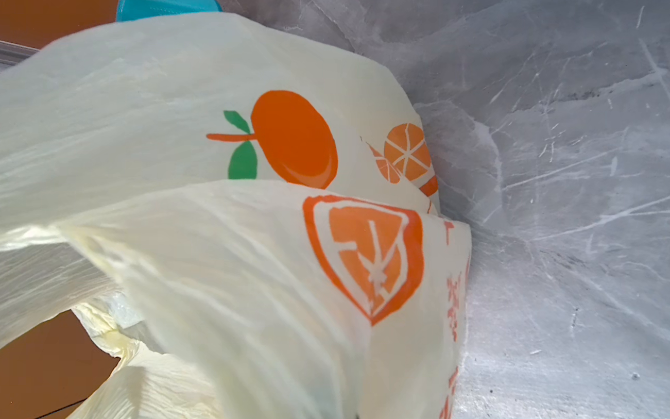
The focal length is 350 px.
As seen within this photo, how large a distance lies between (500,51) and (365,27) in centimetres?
13.4

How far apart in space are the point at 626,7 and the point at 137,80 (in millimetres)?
281

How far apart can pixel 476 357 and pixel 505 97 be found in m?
0.19

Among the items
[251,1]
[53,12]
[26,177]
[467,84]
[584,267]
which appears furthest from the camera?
[53,12]

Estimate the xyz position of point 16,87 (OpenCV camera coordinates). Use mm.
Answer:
(-96, -34, 101)

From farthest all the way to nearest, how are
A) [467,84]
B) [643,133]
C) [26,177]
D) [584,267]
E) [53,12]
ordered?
1. [53,12]
2. [467,84]
3. [584,267]
4. [643,133]
5. [26,177]

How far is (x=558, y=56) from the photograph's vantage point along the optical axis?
241 millimetres

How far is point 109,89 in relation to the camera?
11.3cm

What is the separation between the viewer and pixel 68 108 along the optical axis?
0.10 meters

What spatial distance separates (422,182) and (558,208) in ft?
0.31

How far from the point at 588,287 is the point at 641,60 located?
137 millimetres

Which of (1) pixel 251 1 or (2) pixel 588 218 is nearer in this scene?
(2) pixel 588 218

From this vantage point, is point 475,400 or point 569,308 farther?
point 475,400

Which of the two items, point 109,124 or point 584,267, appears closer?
point 109,124

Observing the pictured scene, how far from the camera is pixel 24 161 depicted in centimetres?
9.3

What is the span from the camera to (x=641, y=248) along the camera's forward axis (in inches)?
8.55

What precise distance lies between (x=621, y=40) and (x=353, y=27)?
22.0 cm

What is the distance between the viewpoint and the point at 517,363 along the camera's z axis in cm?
26.3

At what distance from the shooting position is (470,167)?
0.919 ft

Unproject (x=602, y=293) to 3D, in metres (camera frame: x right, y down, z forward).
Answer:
(0.174, 0.051, 0.230)

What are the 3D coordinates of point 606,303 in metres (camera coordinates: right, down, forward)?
(0.176, 0.056, 0.229)

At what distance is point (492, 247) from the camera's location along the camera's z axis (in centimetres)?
27.2

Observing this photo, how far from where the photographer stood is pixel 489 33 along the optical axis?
26.8 cm
